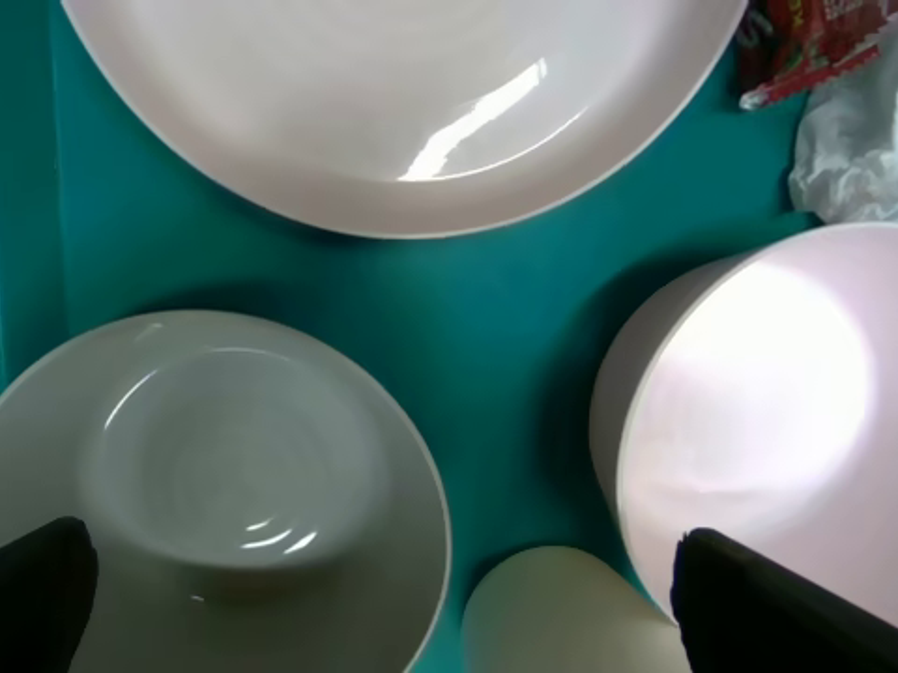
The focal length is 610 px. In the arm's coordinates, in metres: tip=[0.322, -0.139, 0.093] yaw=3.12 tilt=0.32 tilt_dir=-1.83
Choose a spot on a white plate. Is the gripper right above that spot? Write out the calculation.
White plate: at (405, 94)
Spot straight below the gripper: (361, 412)
Error right in the image ≈ 0.012 m
Error up in the image ≈ 0.090 m
Image right, in the arm's axes = (cos(yaw), sin(yaw)) = (cos(3.12), sin(3.12)) = (-1.000, 0.022)
Image up, in the arm's axes = (-sin(yaw), cos(yaw)) = (-0.022, -1.000)
Move = error right · image right + error up · image up = 0.012 · (-1.000, 0.022) + 0.090 · (-0.022, -1.000) = (-0.014, -0.090) m
Goal = tip + move = (0.322, -0.139) + (-0.014, -0.090) = (0.308, -0.229) m
Length of the move = √((-0.014)² + (-0.090)²) = 0.091 m
Lined up (within 0.02 m)? 0.091 ≥ 0.02, so no
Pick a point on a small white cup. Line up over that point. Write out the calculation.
Small white cup: at (564, 617)
Spot straight below the gripper: (361, 412)
Error right in the image ≈ 0.052 m
Error up in the image ≈ -0.049 m
Image right, in the arm's axes = (cos(yaw), sin(yaw)) = (cos(3.12), sin(3.12)) = (-1.000, 0.022)
Image up, in the arm's axes = (-sin(yaw), cos(yaw)) = (-0.022, -1.000)
Move = error right · image right + error up · image up = 0.052 · (-1.000, 0.022) + (-0.049) · (-0.022, -1.000) = (-0.051, 0.050) m
Goal = tip + move = (0.322, -0.139) + (-0.051, 0.050) = (0.271, -0.089) m
Length of the move = √((-0.051)² + 0.050²) = 0.071 m
Lined up before moving (within 0.02 m)? 0.071 ≥ 0.02, so no
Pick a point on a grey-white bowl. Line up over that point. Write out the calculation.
Grey-white bowl: at (201, 488)
Spot straight below the gripper: (361, 412)
Error right in the image ≈ -0.049 m
Error up in the image ≈ -0.028 m
Image right, in the arm's axes = (cos(yaw), sin(yaw)) = (cos(3.12), sin(3.12)) = (-1.000, 0.022)
Image up, in the arm's axes = (-sin(yaw), cos(yaw)) = (-0.022, -1.000)
Move = error right · image right + error up · image up = -0.049 · (-1.000, 0.022) + (-0.028) · (-0.022, -1.000) = (0.050, 0.027) m
Goal = tip + move = (0.322, -0.139) + (0.050, 0.027) = (0.372, -0.112) m
Length of the move = √(0.050² + 0.027²) = 0.057 m
Lined up before moving (within 0.02 m)? 0.057 ≥ 0.02, so no
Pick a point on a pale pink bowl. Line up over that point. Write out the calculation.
Pale pink bowl: at (799, 412)
Spot straight below the gripper: (361, 412)
Error right in the image ≈ 0.144 m
Error up in the image ≈ -0.005 m
Image right, in the arm's axes = (cos(yaw), sin(yaw)) = (cos(3.12), sin(3.12)) = (-1.000, 0.022)
Image up, in the arm's axes = (-sin(yaw), cos(yaw)) = (-0.022, -1.000)
Move = error right · image right + error up · image up = 0.144 · (-1.000, 0.022) + (-0.005) · (-0.022, -1.000) = (-0.144, 0.008) m
Goal = tip + move = (0.322, -0.139) + (-0.144, 0.008) = (0.178, -0.131) m
Length of the move = √((-0.144)² + 0.008²) = 0.144 m
Lined up before moving (within 0.02 m)? 0.144 ≥ 0.02, so no
